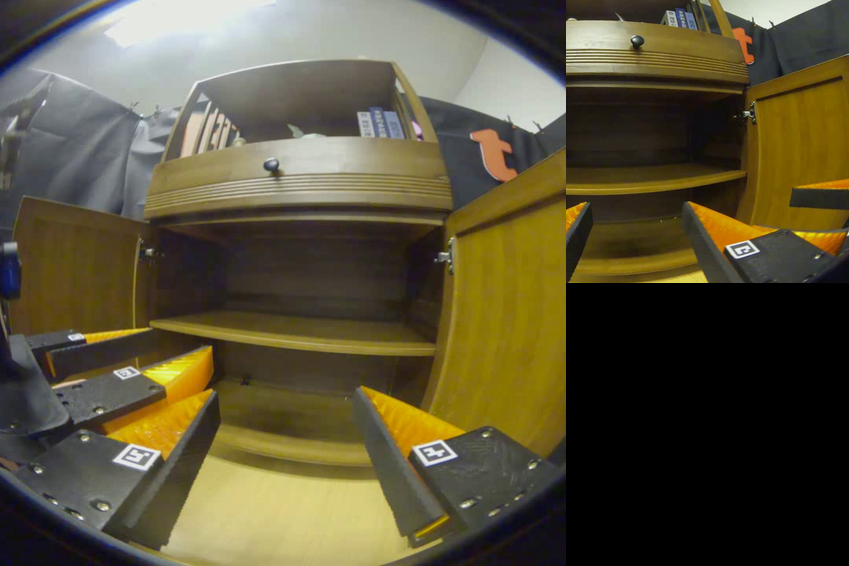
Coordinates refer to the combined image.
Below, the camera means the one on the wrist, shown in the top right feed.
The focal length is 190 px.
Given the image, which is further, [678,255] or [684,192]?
[684,192]

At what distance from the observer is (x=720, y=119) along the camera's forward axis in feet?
1.683

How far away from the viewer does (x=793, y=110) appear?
0.308 metres

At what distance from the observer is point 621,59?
25.9 cm

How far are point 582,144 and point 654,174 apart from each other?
0.943 feet

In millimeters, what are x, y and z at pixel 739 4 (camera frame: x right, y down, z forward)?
(433, -1273, 1200)

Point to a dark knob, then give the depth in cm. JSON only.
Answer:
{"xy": [636, 41], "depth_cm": 26.1}

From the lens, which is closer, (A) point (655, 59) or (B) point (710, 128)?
(A) point (655, 59)

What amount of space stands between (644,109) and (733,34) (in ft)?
1.288

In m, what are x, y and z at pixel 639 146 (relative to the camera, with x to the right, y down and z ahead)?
(-0.221, 0.022, 0.580)

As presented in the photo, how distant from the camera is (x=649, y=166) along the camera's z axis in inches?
20.91

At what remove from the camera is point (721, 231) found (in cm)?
11.2

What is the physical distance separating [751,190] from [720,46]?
0.367 metres

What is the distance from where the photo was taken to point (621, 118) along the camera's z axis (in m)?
0.545

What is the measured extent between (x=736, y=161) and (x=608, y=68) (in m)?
0.368

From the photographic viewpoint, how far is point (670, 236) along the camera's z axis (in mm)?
528

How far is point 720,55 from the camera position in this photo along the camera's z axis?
1.216 ft

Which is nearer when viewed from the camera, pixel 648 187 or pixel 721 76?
pixel 648 187
